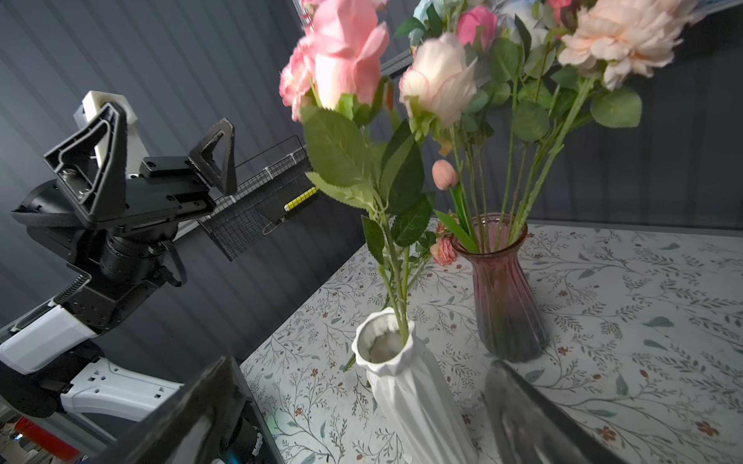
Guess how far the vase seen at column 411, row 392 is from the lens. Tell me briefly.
About 0.255 m.

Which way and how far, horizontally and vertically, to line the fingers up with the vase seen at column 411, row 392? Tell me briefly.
0.055 m right and 0.163 m down.

